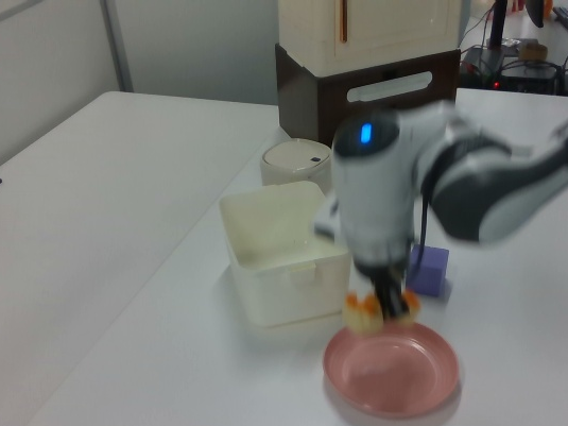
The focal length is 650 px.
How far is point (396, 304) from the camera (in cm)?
83.6
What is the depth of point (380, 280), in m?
0.82
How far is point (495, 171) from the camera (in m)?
0.63
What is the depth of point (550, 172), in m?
0.64
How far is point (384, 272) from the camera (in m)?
0.80
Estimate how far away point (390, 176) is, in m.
0.67
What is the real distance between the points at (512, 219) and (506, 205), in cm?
1.9
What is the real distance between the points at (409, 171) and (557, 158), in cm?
14.5
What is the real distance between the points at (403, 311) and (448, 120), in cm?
26.1
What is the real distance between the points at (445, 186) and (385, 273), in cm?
17.5
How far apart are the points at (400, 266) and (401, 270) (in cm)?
1.1
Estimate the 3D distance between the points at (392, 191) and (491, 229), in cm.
10.7
